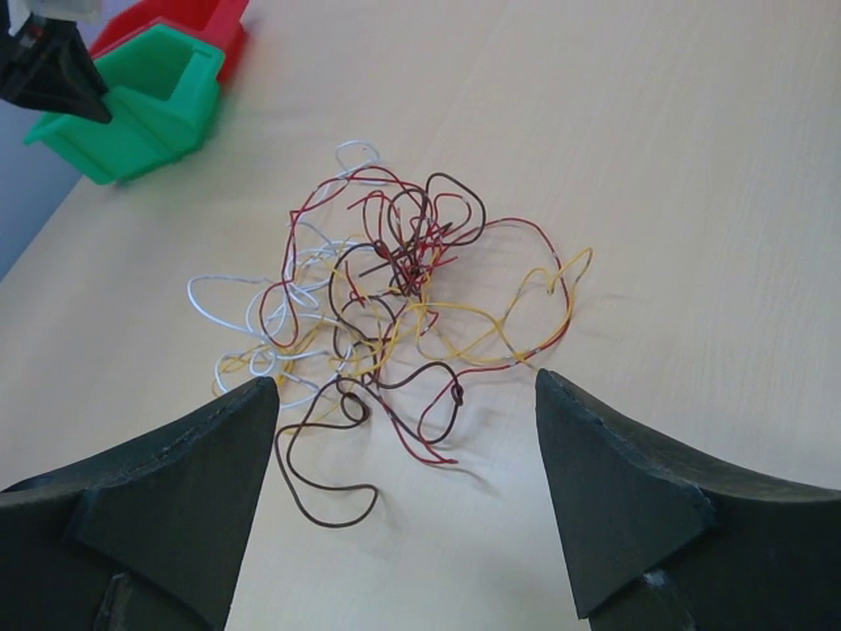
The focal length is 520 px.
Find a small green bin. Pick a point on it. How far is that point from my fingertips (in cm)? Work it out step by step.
Where the fingertips would meet: at (404, 386), depth ≈ 14.9 cm
Small green bin: at (159, 66), depth ≈ 53.3 cm
Ahead = object depth − fingertip depth = 53.3 − 14.9 = 38.4 cm
Right of the fingertips ≈ -26.8 cm
Down from the fingertips ≈ -28.2 cm
Total distance = √(ahead² + right² + down²) = √(38.4² + (-26.8)² + (-28.2)²) = 54.7 cm
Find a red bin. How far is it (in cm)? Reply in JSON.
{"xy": [208, 20], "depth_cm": 59.9}
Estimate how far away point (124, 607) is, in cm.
7.4
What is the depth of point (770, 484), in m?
0.071
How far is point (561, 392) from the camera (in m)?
0.125
